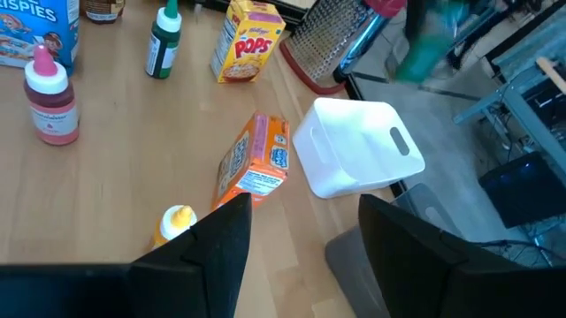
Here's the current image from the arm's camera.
If someone said the camera shows the yellow-capped bottle located at (x=177, y=220) on the gripper's right, would you disagree or agree? Answer: Disagree
Which side should I shove the yellow-capped bottle located at (x=177, y=220) from, right or left, so it slides out of the frame across the more distant side edge? Answer: Left
